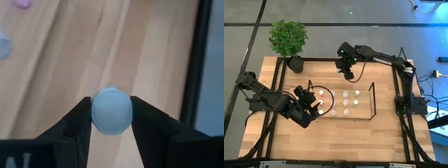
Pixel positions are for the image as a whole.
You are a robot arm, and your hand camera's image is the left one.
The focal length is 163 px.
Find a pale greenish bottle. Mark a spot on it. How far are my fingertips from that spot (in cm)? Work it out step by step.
Where the fingertips would meet: pixel (111, 106), depth ≈ 10.9 cm
Pale greenish bottle: pixel (111, 111), depth ≈ 9.8 cm
Ahead = object depth - fingertip depth = 9.8 - 10.9 = -1.1 cm
Right of the fingertips ≈ -0.1 cm
Down from the fingertips ≈ 0.1 cm
Straight-line distance = √(ahead² + right² + down²) = √((-1.1)² + (-0.1)² + 0.1²) = 1.1 cm
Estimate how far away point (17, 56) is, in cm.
22.1
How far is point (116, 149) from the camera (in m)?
0.266
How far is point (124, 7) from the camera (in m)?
0.312
